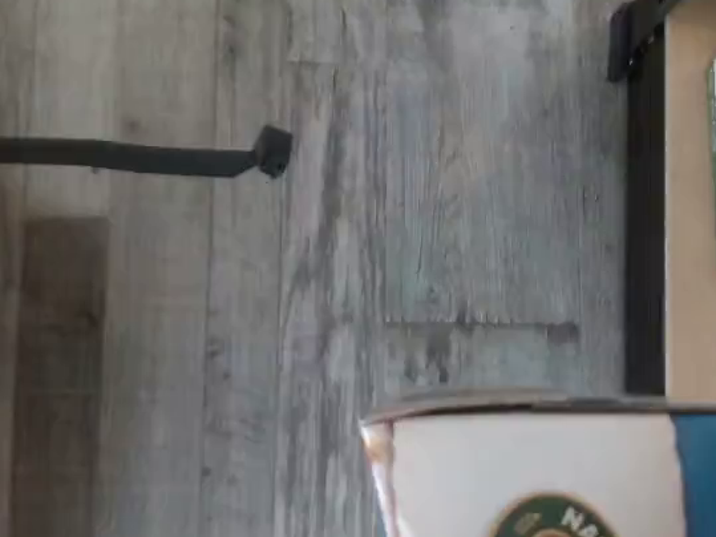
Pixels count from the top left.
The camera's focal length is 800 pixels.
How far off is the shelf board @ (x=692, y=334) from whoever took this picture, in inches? 17.9 inches
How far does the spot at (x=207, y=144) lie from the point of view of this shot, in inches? 21.6 inches
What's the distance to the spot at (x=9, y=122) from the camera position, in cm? 55.0 centimetres
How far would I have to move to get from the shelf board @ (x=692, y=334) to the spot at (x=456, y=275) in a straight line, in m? 0.154 metres
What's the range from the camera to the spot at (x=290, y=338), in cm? 52.9 centimetres
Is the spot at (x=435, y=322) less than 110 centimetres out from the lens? yes
